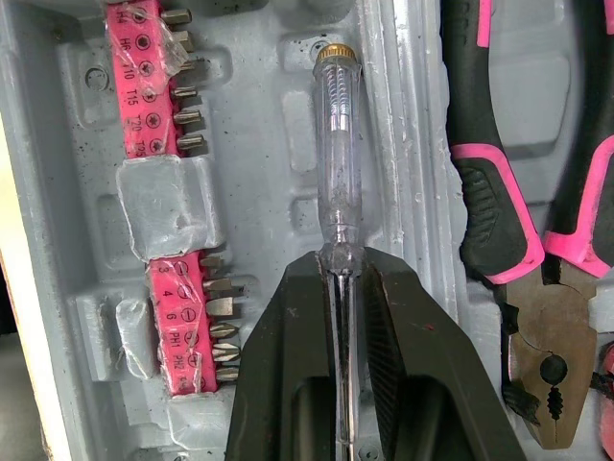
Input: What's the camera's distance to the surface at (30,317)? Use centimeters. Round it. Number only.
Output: 12
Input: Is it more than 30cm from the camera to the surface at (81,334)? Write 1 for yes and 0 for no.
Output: 0
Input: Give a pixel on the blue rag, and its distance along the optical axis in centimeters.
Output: No blue rag in this image
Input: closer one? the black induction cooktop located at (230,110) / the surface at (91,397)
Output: Not found
